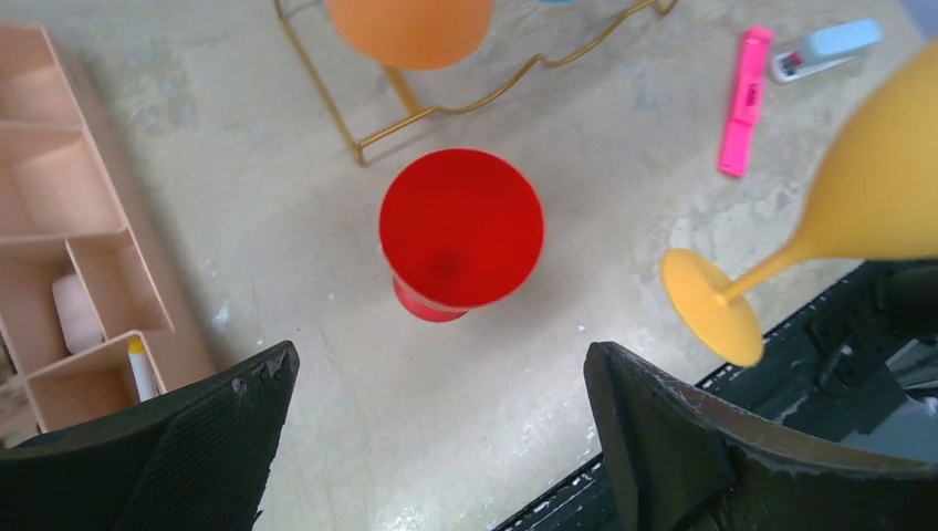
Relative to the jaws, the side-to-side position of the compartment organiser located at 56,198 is twenty-nine centimetres left.
